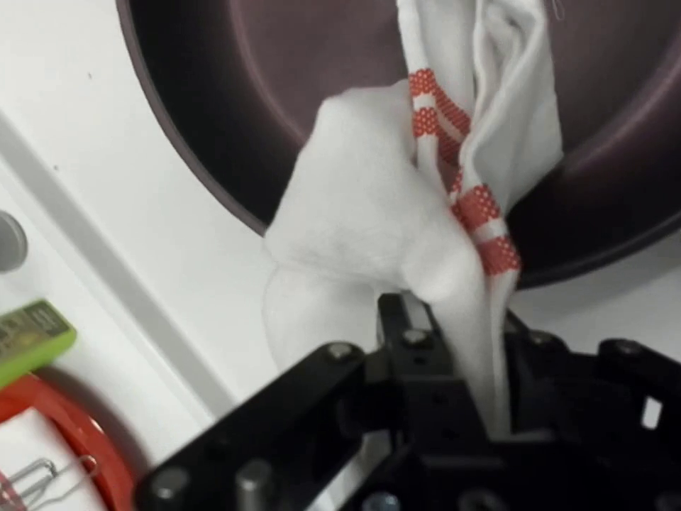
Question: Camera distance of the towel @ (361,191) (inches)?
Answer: Maybe 5.7 inches.

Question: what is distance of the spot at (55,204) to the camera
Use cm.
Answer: Roughly 34.2 centimetres from the viewpoint.

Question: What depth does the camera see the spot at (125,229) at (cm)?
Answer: Depth: 34.2 centimetres.

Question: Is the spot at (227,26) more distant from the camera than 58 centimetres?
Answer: Nope

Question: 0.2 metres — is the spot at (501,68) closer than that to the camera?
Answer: Yep

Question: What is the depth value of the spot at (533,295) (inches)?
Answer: The camera is 10.6 inches from the spot at (533,295).

